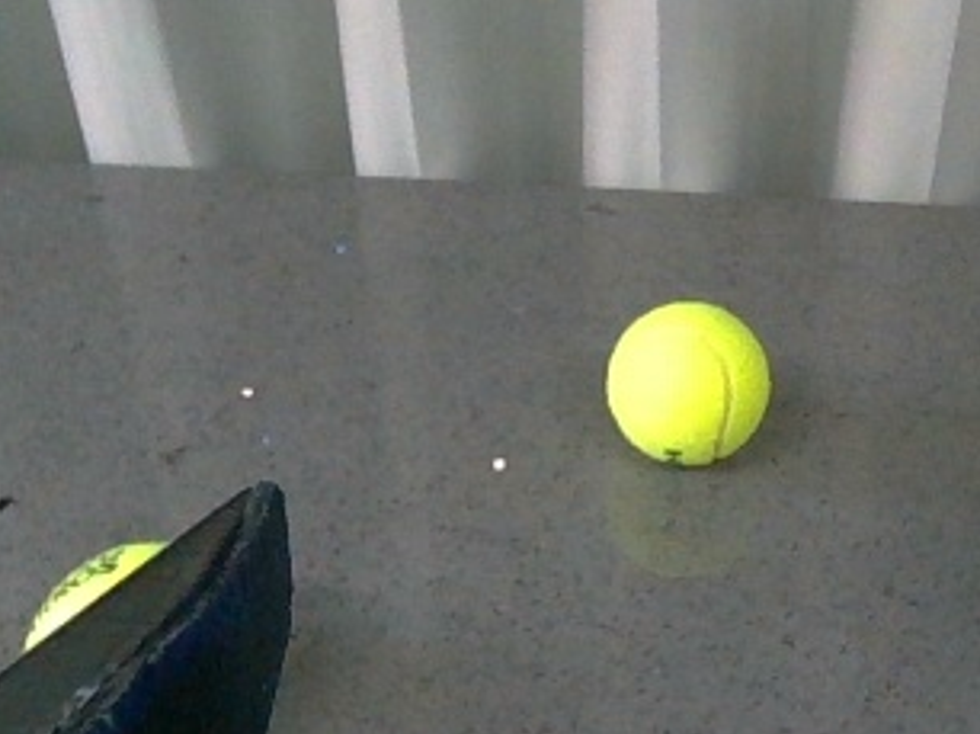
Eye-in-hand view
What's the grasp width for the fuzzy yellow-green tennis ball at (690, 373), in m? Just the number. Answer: 0.065
